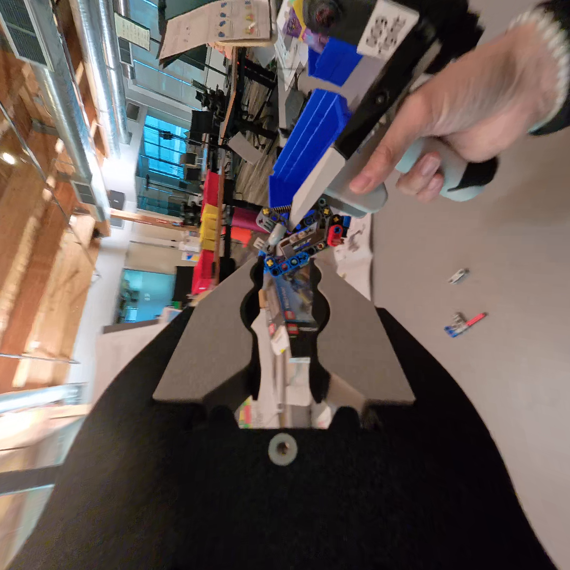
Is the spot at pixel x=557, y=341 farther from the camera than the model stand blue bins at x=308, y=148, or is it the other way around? The model stand blue bins at x=308, y=148
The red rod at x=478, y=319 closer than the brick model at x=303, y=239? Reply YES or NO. NO
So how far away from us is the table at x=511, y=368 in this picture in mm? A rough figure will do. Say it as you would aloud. Two hundred sixty-one millimetres
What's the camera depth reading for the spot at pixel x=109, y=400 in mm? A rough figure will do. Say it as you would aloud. Sixty-three millimetres
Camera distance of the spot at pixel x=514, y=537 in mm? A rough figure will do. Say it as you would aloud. Forty-two millimetres
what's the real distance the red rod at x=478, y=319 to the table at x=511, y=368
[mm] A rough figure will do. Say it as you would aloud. Fifty-nine millimetres
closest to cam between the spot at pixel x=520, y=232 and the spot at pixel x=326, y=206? The spot at pixel x=326, y=206
